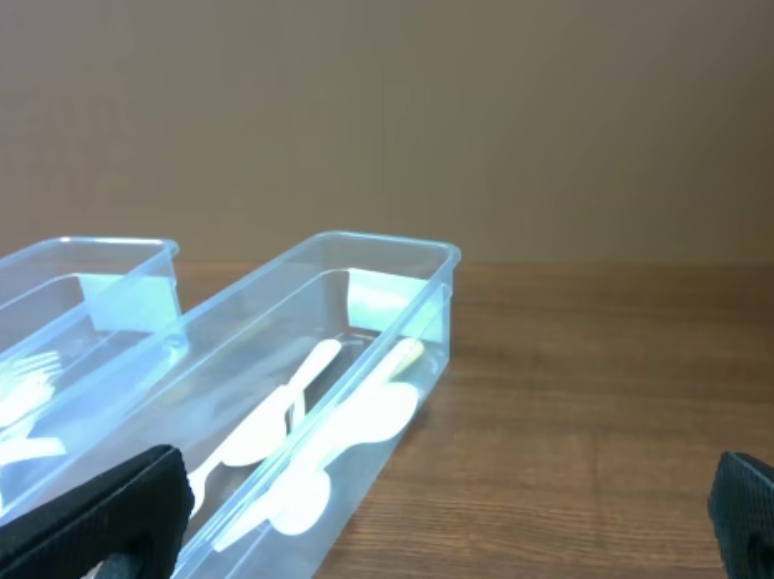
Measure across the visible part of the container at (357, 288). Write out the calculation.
Actual size ≈ 14.3 cm
Edge pixels: (185, 344), (342, 527)
Size in pixels = √((342 − 185)² + (527 − 344)²) = 241 px
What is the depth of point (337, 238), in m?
0.447
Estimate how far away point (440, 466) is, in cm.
34.0
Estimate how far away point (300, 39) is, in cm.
52.7
